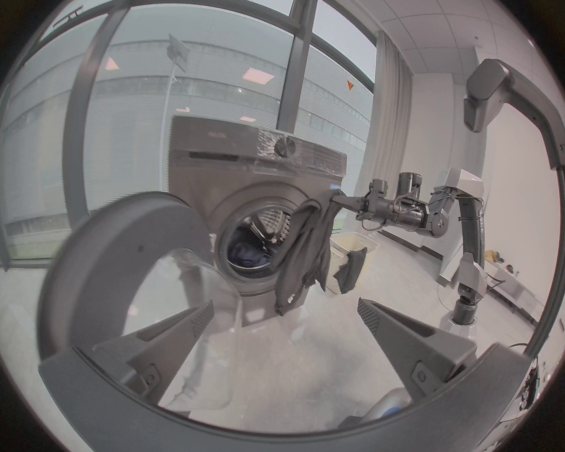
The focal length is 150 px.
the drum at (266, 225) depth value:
87.1 cm.
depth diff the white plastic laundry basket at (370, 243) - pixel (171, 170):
79.9 cm.
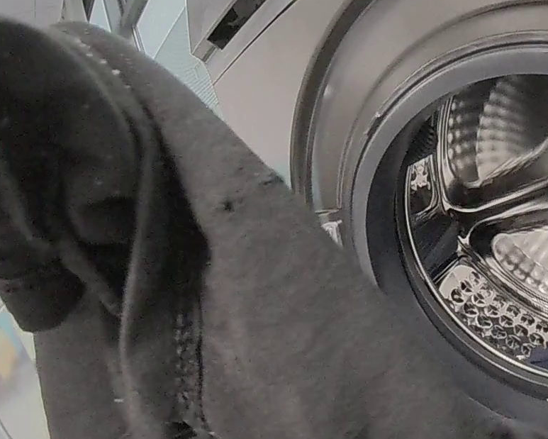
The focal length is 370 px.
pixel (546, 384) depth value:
26.7 cm.
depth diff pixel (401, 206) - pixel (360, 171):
6.0 cm.
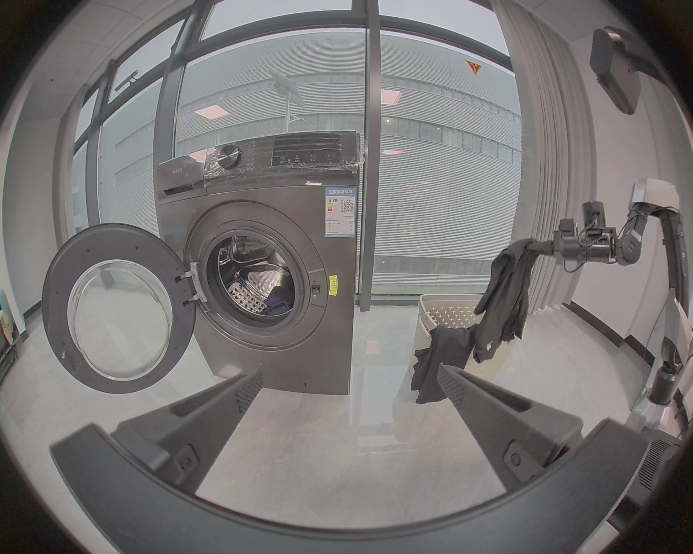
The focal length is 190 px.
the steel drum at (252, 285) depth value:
78.0 cm.
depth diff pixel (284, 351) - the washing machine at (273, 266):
-19.9 cm.
